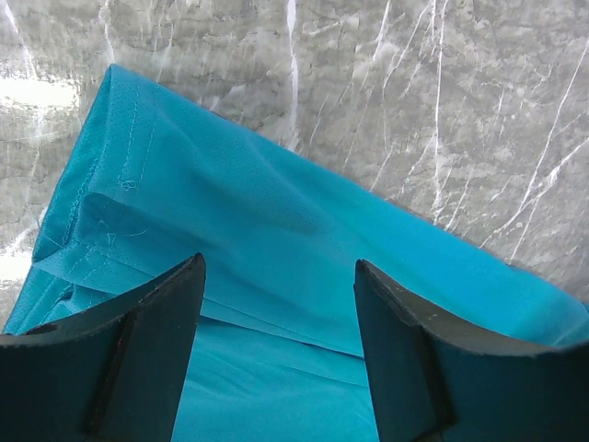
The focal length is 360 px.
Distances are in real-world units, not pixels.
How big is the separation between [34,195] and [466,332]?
18.2cm

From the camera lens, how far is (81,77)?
0.159 meters

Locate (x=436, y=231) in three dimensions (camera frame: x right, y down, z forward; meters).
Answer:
(0.110, 0.006, 0.276)

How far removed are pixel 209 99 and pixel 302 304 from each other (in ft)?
0.436

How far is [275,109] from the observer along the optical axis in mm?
200

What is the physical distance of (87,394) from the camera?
0.219 ft

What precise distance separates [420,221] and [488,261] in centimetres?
9.1

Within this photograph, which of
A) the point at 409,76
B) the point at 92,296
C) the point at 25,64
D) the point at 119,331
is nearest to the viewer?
the point at 119,331

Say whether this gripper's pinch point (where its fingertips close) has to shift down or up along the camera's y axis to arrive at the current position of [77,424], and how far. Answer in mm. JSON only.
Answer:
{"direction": "down", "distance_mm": 21}

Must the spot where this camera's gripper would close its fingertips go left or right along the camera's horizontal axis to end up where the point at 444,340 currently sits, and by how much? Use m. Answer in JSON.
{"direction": "right", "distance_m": 0.035}

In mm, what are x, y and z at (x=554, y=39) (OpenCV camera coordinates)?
(204, -144, 278)

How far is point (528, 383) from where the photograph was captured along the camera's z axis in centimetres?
4.5

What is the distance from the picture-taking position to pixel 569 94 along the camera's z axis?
0.997ft

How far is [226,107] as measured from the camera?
189mm

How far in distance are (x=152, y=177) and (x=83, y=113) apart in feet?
0.139

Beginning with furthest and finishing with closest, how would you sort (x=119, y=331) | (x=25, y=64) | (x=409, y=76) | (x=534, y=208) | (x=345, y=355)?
(x=534, y=208), (x=345, y=355), (x=409, y=76), (x=25, y=64), (x=119, y=331)

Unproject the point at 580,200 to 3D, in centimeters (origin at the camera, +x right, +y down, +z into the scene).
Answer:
(28.7, -2.3, 35.6)

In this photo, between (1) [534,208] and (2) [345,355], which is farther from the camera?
(1) [534,208]

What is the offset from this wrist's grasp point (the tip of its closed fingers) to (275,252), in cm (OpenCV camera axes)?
(-0.4, 0.0, 6.2)

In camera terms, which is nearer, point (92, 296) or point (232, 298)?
point (92, 296)

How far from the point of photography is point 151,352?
96 millimetres

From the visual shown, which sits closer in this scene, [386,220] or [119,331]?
[119,331]

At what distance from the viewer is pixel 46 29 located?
150mm

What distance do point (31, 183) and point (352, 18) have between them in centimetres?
18.7

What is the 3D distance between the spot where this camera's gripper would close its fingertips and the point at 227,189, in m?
0.056

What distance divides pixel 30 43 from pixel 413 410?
7.57 inches

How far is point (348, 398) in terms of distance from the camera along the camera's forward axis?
27.7 centimetres
